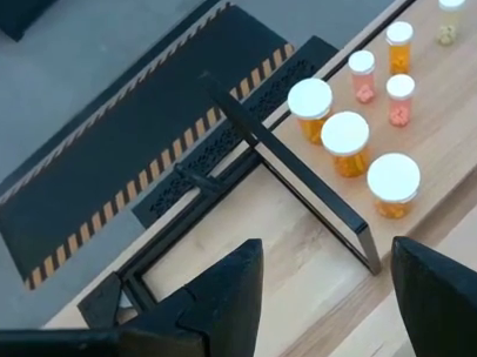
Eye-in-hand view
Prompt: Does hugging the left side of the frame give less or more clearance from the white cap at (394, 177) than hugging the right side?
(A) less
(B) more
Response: (B) more

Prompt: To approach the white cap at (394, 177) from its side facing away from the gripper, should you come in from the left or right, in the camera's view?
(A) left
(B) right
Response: (B) right

